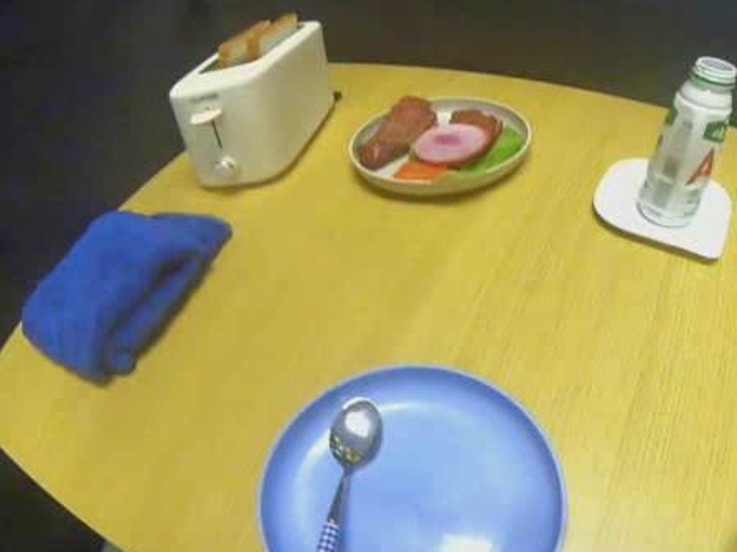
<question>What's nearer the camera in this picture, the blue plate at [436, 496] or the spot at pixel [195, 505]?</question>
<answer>the blue plate at [436, 496]</answer>
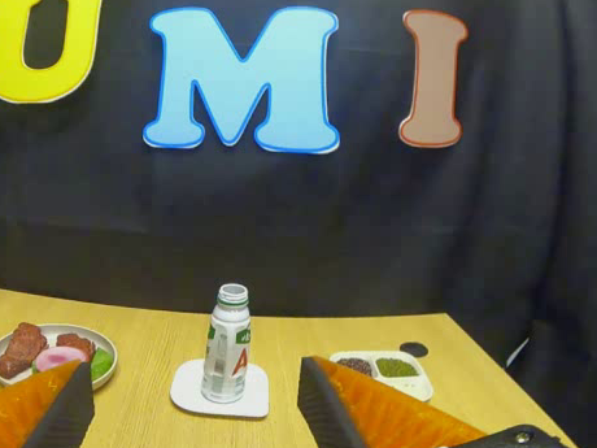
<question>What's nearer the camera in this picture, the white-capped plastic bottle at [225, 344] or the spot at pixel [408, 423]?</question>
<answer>the spot at pixel [408, 423]</answer>
